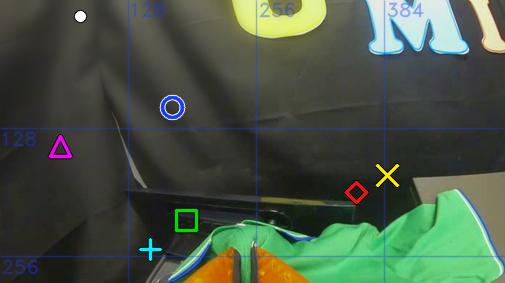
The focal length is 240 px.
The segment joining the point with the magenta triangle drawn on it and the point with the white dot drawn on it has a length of 21.2 in.
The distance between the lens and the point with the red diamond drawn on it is 31.0 in.
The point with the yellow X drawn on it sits 29.2 in from the camera.
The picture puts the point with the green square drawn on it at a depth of 12.8 in.
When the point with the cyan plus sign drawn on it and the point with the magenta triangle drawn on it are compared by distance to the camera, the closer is the point with the magenta triangle drawn on it.
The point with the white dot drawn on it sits 21.8 in from the camera.
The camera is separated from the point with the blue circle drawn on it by 29.3 in.
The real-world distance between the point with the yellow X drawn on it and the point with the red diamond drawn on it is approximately 5.4 in.
